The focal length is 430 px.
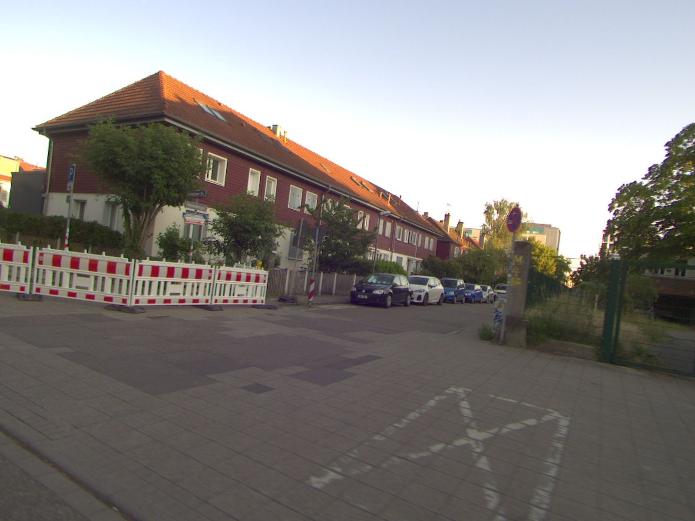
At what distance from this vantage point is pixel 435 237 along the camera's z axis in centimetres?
4491

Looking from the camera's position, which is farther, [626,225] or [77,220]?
[626,225]

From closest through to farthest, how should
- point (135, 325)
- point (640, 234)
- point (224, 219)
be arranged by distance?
1. point (135, 325)
2. point (224, 219)
3. point (640, 234)

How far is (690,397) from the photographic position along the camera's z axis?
700cm

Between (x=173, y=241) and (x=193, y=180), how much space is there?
2358 mm

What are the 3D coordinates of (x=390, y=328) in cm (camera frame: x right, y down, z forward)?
(117, 179, 1166)

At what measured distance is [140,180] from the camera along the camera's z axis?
1394 centimetres

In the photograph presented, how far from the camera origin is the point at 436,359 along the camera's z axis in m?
7.85

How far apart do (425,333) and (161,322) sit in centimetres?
677

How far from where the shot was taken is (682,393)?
721 centimetres

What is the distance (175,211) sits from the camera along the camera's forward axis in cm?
1701

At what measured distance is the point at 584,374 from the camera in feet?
25.4

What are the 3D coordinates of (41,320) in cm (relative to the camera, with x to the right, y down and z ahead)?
(-516, 98, 709)

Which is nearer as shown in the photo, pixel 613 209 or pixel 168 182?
pixel 168 182

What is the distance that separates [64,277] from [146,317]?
465 cm

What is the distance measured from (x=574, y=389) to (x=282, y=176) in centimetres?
1852

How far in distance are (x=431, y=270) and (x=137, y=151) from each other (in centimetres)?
2990

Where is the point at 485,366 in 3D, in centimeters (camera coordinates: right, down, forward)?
(240, 178, 748)

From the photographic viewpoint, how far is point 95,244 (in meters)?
15.3

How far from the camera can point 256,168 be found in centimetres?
2082

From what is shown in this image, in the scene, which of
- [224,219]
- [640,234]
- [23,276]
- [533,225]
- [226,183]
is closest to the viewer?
[23,276]

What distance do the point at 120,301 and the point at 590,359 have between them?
10.2 meters

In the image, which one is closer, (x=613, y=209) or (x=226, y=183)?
(x=226, y=183)
